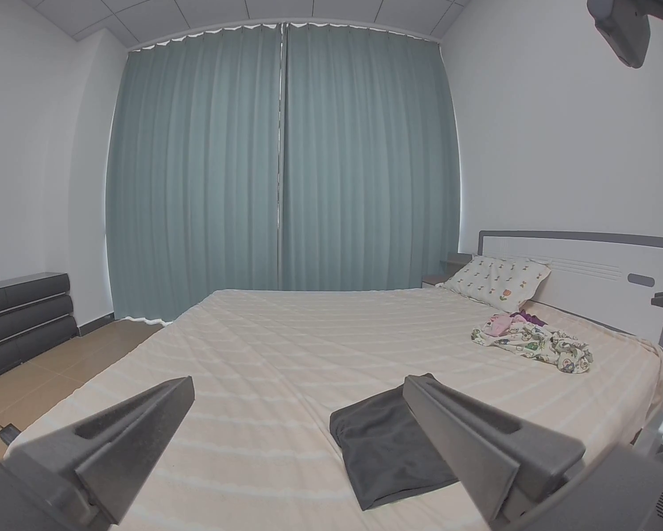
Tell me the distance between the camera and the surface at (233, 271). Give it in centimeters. Approximately 177 centimeters.
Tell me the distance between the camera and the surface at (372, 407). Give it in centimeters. Approximately 44 centimeters.
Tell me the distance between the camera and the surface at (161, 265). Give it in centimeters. Approximately 165 centimeters.
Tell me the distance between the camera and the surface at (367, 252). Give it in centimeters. Approximately 193 centimeters.
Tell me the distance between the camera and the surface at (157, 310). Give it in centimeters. Approximately 169 centimeters.
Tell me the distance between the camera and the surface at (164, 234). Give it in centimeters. Approximately 163 centimeters.
